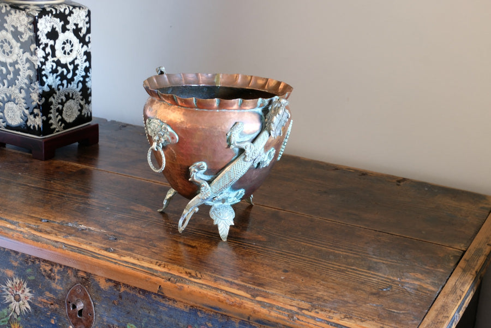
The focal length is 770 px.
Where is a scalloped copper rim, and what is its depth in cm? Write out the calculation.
Position in the image: (216, 82)
Opposite edges: (143, 86), (291, 92)
Span in pixels = √((291 - 143)² + (92 - 86)²) = 148 px
Actual span ≈ 24.9 cm
Depth = focal length · actual span / span in pixels = 770 · 24.9 / 148 = 129.5 cm
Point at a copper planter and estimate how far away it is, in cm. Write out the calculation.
Position in the image: (215, 138)
Opposite edges: (183, 229), (232, 75)
Span in pixels = √((232 - 183)² + (229 - 75)²) = 162 px
Actual span ≈ 25.1 cm
Depth = focal length · actual span / span in pixels = 770 · 25.1 / 162 = 119.3 cm
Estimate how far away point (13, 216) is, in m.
1.296
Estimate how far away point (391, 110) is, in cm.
160.4
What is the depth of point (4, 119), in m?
1.572
